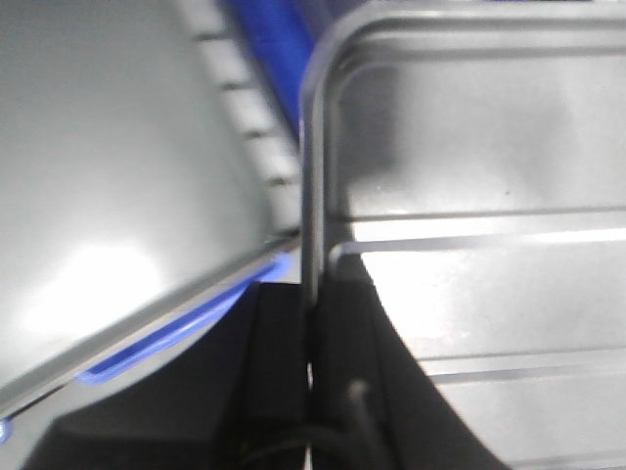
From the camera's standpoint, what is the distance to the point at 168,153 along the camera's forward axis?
295 millimetres

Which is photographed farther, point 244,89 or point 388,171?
point 244,89

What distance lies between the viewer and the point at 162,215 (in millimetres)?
294

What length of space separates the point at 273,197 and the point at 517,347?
175 mm

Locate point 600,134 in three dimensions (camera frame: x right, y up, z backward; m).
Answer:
(0.084, 0.022, -0.136)

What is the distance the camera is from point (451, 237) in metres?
0.144

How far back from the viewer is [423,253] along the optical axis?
0.144 meters

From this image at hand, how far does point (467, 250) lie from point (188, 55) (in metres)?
0.220

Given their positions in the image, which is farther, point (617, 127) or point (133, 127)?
point (133, 127)

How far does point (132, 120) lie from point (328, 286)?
226 mm

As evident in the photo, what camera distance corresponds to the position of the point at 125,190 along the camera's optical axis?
0.953 ft

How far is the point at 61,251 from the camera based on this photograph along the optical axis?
0.936 feet

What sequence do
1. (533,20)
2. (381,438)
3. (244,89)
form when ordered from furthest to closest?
(244,89)
(533,20)
(381,438)

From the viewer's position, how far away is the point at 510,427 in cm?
17.9

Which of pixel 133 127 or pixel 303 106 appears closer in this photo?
pixel 303 106

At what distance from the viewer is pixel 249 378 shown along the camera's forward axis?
79 mm

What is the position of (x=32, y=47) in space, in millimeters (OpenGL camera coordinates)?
(-158, 97, -286)

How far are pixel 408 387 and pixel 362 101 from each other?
2.97 inches

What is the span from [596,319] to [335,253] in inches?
3.68

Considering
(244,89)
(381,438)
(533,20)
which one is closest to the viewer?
(381,438)

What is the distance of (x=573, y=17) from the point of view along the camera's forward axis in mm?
119

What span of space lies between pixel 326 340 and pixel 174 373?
0.028 m

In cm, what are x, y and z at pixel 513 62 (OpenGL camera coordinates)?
(5.6, 4.0, -12.9)
